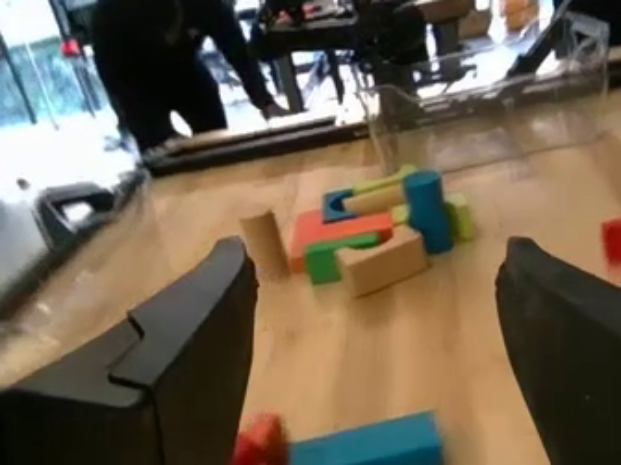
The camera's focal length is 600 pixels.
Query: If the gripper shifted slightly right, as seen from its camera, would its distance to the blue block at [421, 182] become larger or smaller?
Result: smaller
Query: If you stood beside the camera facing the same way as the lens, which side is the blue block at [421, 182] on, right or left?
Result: right
